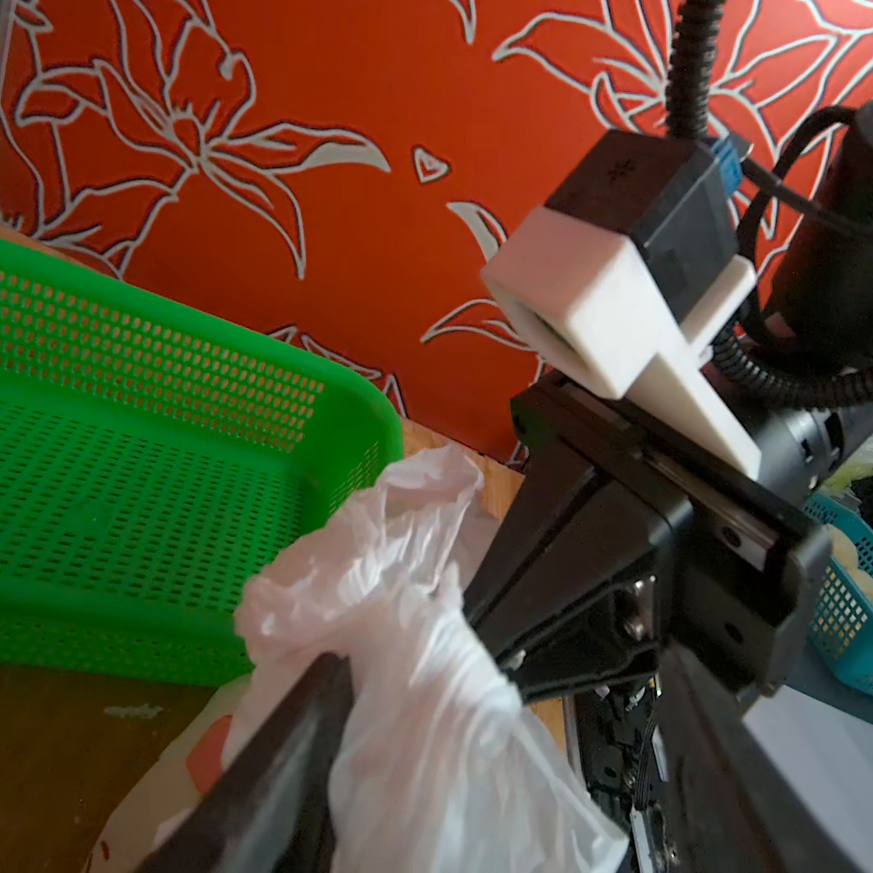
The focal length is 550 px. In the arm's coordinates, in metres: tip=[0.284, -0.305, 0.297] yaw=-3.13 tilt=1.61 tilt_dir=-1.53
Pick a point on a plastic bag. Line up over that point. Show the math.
Plastic bag: at (458, 788)
Going straight down, the gripper lands at: (501, 686)
Offset right in the picture ≈ -0.005 m
Offset up in the picture ≈ -0.016 m
Picture right, in the arm's axes = (cos(yaw), sin(yaw)) = (cos(-3.13), sin(-3.13)) = (-1.000, -0.012)
Picture up, in the arm's axes = (-sin(yaw), cos(yaw)) = (0.012, -1.000)
Move = offset right · picture right + offset up · picture up = -0.005 · (-1.000, -0.012) + (-0.016) · (0.012, -1.000) = (0.005, 0.016) m
Target = tip + move = (0.284, -0.305) + (0.005, 0.016) = (0.289, -0.289) m
Length of the move = √(0.005² + 0.016²) = 0.017 m
Lined up before moving (within 0.02 m)? 0.017 < 0.02, so yes
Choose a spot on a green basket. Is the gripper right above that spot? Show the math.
Green basket: at (19, 459)
Going straight down, the gripper lands at: (501, 686)
Offset right in the picture ≈ -0.242 m
Offset up in the picture ≈ 0.252 m
Picture right, in the arm's axes = (cos(yaw), sin(yaw)) = (cos(-3.13), sin(-3.13)) = (-1.000, -0.012)
Picture up, in the arm's axes = (-sin(yaw), cos(yaw)) = (0.012, -1.000)
Move = offset right · picture right + offset up · picture up = -0.242 · (-1.000, -0.012) + 0.252 · (0.012, -1.000) = (0.245, -0.249) m
Target = tip + move = (0.284, -0.305) + (0.245, -0.249) = (0.529, -0.554) m
Length of the move = √(0.245² + (-0.249)²) = 0.349 m
Lined up (within 0.02 m)? 0.349 ≥ 0.02, so no
